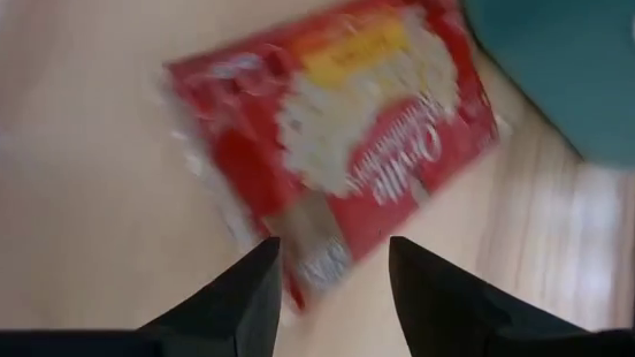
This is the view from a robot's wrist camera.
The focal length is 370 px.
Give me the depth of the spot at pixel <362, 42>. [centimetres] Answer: approximately 16.5 centimetres
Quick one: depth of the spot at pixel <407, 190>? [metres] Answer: approximately 0.176 metres
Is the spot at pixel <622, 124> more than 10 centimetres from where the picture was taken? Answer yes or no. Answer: yes
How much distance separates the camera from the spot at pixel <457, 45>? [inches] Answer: approximately 8.0 inches
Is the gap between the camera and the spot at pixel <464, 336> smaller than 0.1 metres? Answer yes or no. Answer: yes
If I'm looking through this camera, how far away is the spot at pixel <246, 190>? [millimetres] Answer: approximately 134 millimetres
